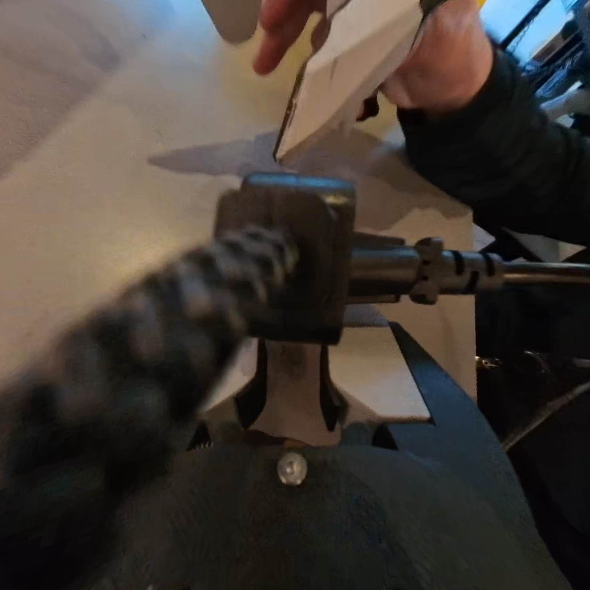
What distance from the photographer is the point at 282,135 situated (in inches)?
3.27

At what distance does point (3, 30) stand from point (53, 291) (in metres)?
0.177

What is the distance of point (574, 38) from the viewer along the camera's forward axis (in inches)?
73.49

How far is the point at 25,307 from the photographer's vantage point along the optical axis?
4.66 inches

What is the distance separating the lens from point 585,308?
24.0 cm

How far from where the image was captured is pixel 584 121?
5.138ft

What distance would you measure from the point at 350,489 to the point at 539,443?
0.319 metres

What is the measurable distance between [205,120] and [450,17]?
16.2 centimetres

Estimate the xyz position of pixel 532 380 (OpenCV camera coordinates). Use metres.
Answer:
(0.240, 0.086, 0.251)

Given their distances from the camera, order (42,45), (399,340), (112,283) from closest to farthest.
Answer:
(399,340) → (112,283) → (42,45)

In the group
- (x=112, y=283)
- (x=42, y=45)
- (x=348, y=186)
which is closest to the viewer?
(x=348, y=186)

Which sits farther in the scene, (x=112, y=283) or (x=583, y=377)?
(x=583, y=377)

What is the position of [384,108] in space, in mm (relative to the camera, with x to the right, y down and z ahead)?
(100, -208, 276)

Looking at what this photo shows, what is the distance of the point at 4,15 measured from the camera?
0.157 m

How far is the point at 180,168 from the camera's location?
0.169 m

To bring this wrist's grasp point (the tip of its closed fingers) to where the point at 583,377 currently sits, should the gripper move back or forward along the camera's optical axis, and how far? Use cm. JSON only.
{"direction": "forward", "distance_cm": 7.3}

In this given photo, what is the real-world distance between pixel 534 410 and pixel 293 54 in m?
0.429

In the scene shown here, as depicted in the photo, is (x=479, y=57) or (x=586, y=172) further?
(x=586, y=172)

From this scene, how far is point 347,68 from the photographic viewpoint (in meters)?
0.080

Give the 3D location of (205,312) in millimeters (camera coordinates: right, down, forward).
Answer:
(-15, 3, 40)

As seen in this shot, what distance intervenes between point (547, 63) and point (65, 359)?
11.870ft

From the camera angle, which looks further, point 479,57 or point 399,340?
point 479,57

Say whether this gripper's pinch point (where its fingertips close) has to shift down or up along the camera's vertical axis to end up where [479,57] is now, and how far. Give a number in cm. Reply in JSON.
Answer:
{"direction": "up", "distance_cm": 14.2}

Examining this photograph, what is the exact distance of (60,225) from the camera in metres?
0.134

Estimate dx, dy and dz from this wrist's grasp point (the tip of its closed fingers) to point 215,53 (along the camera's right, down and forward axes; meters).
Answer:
(-0.067, -0.193, 0.060)

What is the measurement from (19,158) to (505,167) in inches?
14.30

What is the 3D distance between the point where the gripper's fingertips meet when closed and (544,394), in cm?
28.6
